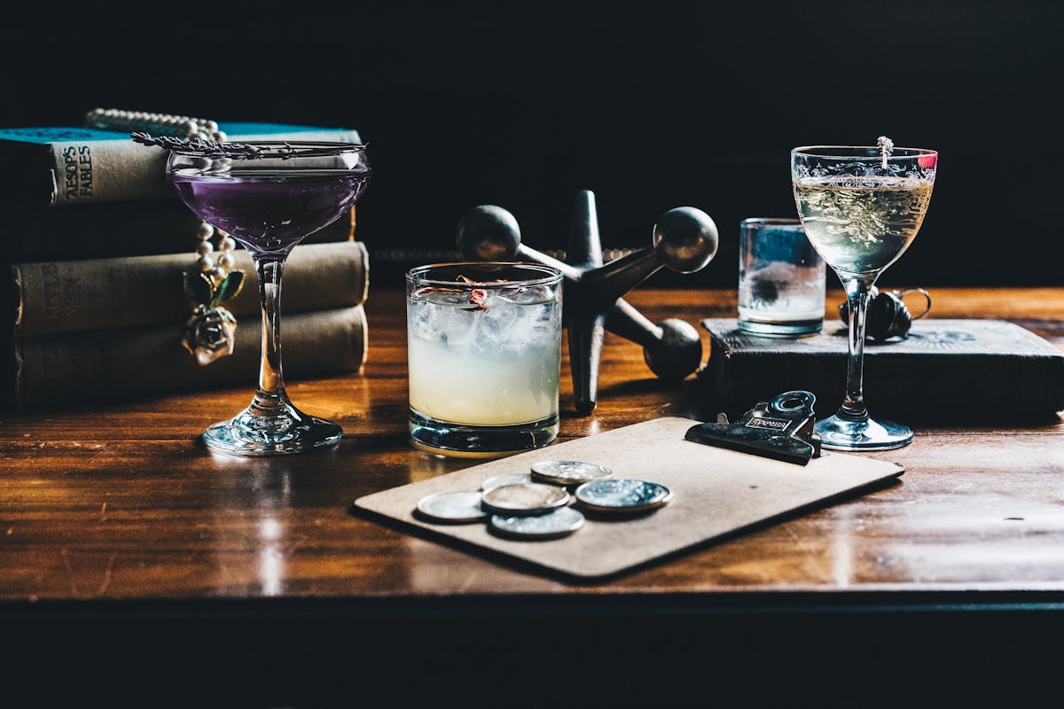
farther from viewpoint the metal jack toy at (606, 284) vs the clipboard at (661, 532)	metal jack toy
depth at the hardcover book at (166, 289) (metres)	0.967
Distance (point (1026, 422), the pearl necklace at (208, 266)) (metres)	0.447
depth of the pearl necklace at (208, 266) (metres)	0.969
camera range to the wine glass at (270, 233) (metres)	0.881
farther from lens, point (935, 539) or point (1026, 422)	point (1026, 422)
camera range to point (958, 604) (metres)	0.704
